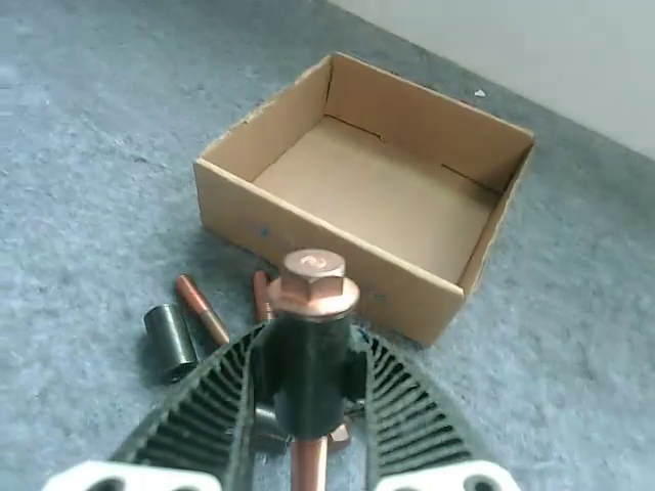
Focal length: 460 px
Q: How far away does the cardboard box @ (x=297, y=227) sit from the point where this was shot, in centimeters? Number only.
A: 23.0
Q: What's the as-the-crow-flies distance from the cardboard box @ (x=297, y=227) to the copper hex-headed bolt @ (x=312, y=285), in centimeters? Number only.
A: 13.1
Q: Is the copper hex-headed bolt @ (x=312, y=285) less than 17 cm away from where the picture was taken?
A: yes
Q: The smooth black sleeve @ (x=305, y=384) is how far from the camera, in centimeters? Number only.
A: 11.0
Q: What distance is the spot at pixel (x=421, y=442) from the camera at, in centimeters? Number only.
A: 8.4
